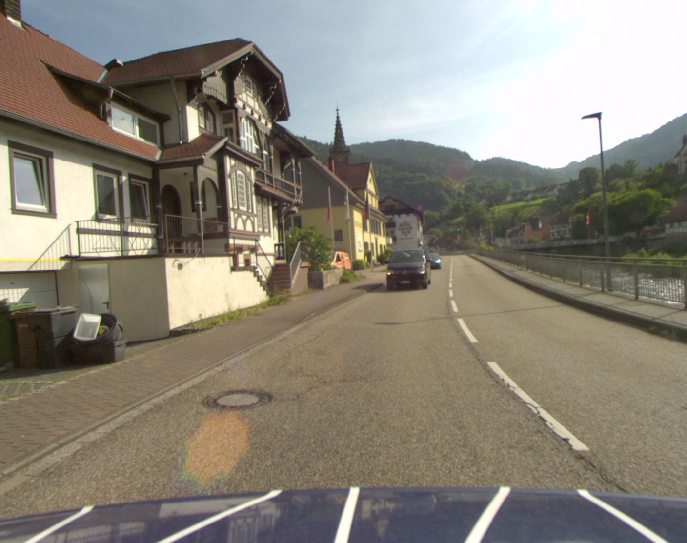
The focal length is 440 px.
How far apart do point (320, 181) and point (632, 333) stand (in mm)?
38433

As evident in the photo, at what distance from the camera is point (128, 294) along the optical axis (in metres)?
10.5

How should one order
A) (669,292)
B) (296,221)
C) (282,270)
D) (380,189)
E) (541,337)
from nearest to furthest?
(541,337) → (669,292) → (282,270) → (296,221) → (380,189)

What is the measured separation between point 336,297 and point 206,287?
6.46 meters

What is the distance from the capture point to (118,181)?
12679 mm

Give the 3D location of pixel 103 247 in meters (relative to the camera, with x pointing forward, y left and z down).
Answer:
(12.00, 6.39, -0.66)

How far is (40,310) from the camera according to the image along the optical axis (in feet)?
34.8

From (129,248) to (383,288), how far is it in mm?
13856

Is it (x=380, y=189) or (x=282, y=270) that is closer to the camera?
(x=282, y=270)

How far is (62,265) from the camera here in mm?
10745

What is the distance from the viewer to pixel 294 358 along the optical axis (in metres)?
7.73

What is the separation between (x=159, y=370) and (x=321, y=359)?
257cm

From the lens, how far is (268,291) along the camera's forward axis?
1591 centimetres

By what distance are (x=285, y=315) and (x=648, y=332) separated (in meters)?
8.88

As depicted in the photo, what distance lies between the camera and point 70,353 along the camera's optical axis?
685cm

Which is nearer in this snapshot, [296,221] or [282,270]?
[282,270]

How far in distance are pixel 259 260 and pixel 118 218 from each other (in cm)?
615

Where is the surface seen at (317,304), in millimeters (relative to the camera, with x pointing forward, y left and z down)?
(15344, 869, 1135)

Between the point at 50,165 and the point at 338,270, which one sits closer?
the point at 50,165

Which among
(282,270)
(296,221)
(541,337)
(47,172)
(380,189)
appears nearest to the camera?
(541,337)

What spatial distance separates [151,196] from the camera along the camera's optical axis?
1399 centimetres

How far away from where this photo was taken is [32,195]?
1054 centimetres

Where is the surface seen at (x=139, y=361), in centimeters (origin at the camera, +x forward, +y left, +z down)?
(775, 351, 155)
